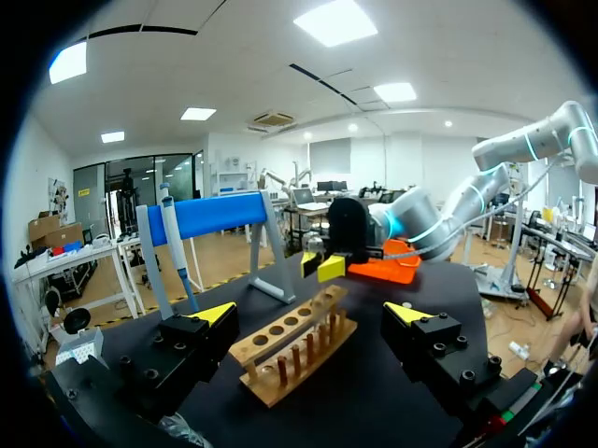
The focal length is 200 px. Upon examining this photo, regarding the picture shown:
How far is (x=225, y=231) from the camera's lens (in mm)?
4623

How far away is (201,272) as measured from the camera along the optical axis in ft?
7.769

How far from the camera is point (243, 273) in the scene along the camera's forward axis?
7.748 ft

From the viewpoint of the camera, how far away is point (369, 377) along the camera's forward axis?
242mm

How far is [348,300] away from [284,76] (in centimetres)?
283.9

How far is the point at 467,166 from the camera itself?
3.507m

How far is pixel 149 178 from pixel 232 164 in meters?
2.539

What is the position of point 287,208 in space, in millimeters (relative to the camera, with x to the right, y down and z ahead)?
(-257, -299, 2349)

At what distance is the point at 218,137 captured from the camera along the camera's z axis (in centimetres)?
420.0

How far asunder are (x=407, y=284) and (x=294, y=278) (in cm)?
34.5

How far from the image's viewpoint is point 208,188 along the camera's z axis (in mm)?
4410

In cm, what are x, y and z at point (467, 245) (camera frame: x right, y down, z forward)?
(146.7, 10.5, 140.6)

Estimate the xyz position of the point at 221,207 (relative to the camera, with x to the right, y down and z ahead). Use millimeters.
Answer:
(-172, -52, 365)

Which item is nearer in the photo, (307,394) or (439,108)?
(307,394)

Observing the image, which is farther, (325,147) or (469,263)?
(325,147)

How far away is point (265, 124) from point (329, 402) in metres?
4.888

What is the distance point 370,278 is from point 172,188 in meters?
5.912

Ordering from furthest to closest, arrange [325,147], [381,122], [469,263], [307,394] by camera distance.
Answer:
1. [325,147]
2. [381,122]
3. [469,263]
4. [307,394]

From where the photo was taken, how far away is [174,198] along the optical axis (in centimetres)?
469.3

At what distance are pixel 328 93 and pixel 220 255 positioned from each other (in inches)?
126.11

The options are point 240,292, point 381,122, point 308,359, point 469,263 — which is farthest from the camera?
point 381,122

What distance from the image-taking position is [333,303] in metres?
0.329
